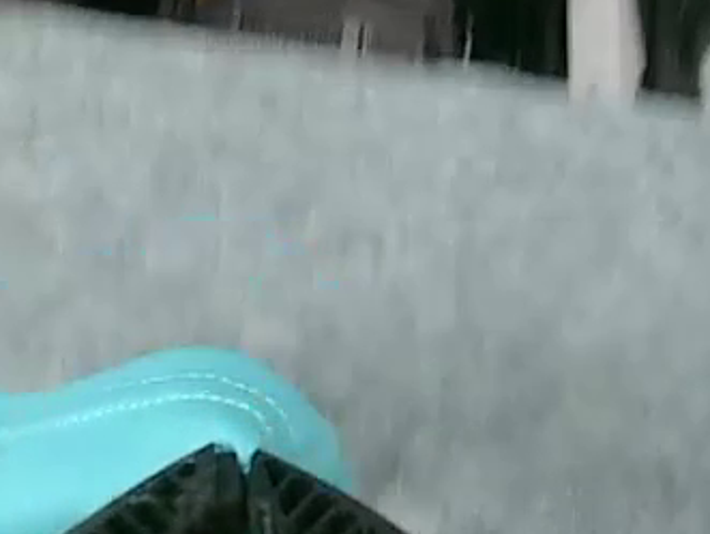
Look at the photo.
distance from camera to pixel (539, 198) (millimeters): 307
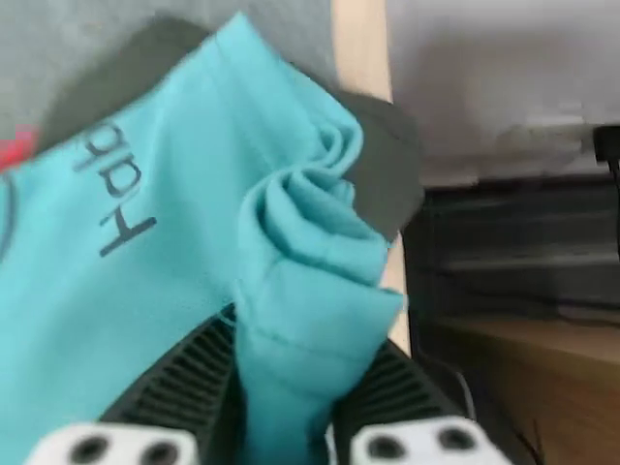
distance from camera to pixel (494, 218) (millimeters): 911
